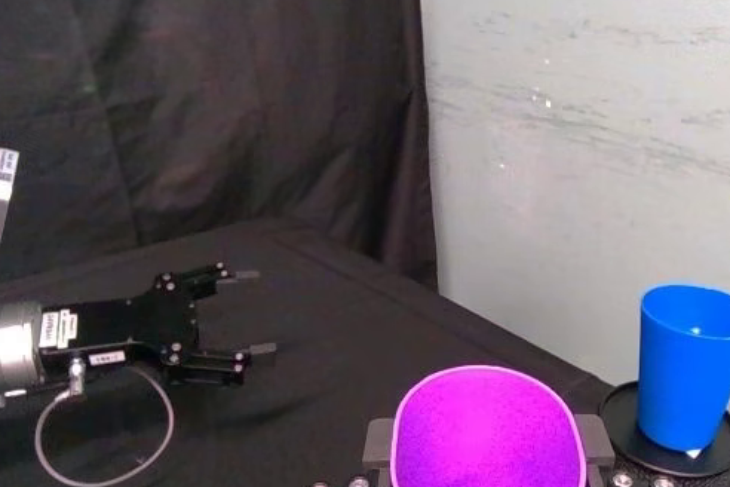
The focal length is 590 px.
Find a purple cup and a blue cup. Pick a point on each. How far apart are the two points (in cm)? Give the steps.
Purple cup: at (488, 459), depth ≈ 17.1 cm
Blue cup: at (686, 348), depth ≈ 30.1 cm
Gap in the image plane ≈ 11.3 cm
Depth gap = 30.1 − 17.1 = 13.0 cm
Total distance = √(gap in the image plane² + depth gap²) = √(11.3² + 13.0²) = 17.2 cm
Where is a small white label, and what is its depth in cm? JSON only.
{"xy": [109, 358], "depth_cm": 39.7}
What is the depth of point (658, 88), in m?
0.711
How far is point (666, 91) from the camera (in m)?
0.703
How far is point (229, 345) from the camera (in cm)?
59.6
